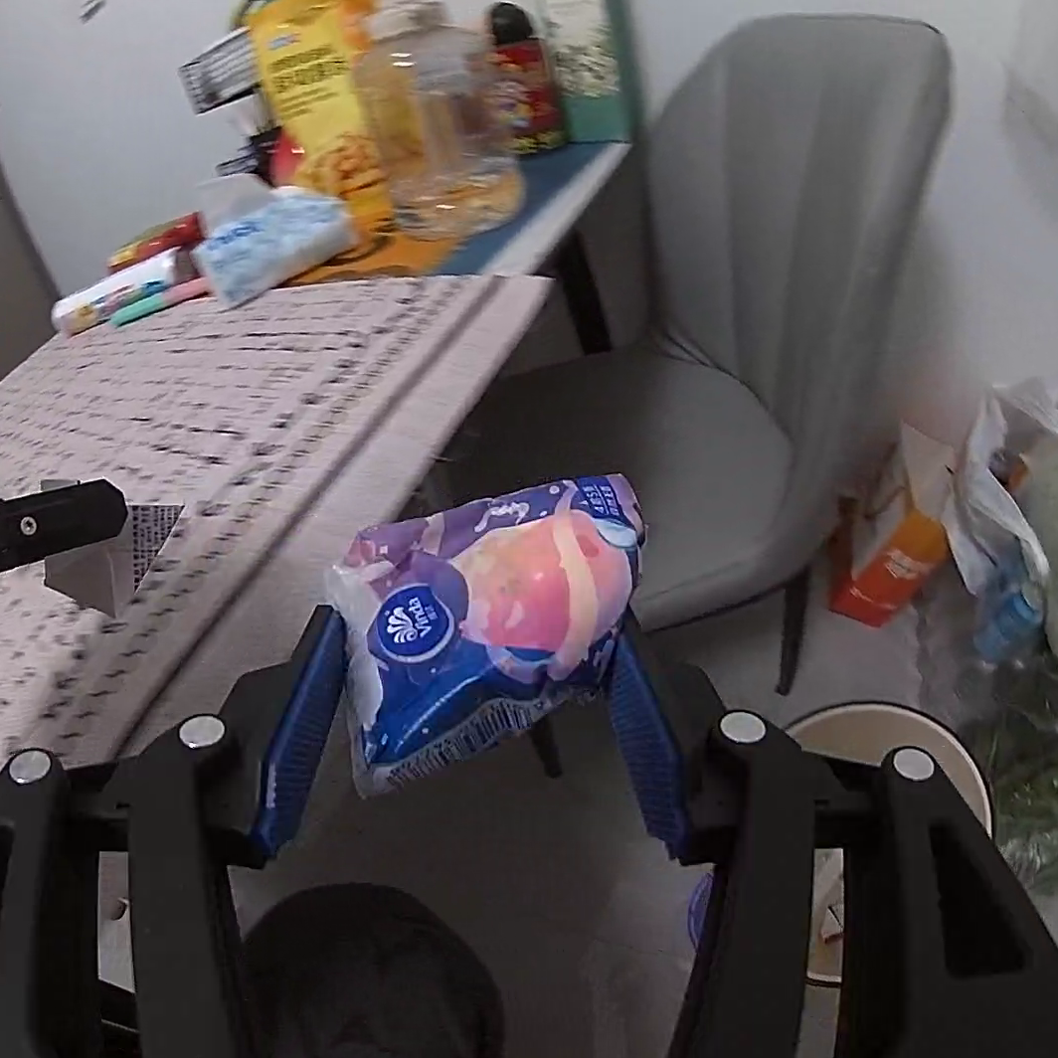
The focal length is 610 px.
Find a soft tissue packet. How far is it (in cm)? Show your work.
Location: (480, 617)
Edge pixels: (348, 666), (631, 594)
Size in the image = √((631 − 348)² + (666 − 594)²) = 292 px
Real size ≈ 5.3 cm
Depth = focal length × real size / size in the image = 610 × 5.3 / 292 = 11.1 cm
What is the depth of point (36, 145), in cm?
126.7
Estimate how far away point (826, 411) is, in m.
0.435
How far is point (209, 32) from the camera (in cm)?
87.0
